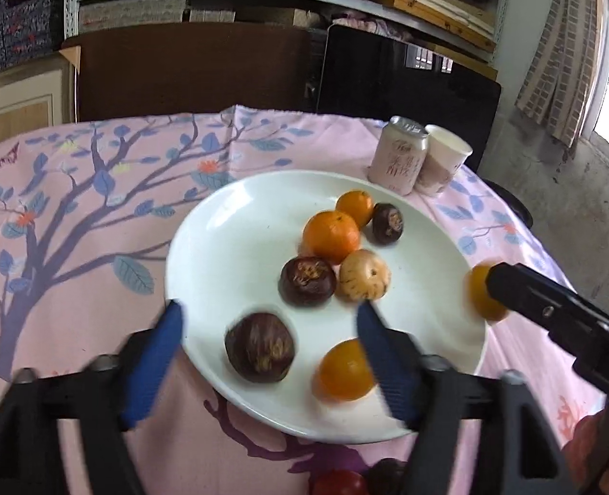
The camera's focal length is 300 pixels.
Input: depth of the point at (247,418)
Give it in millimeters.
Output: About 156 mm.
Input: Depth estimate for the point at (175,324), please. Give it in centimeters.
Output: About 9.7 cm.
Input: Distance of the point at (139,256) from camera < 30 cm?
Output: Yes.
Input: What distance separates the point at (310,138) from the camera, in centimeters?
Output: About 44.1 cm.
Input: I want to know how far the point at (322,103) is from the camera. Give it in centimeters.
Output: About 97.4 cm.
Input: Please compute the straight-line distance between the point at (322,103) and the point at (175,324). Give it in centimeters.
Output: About 103.9 cm.
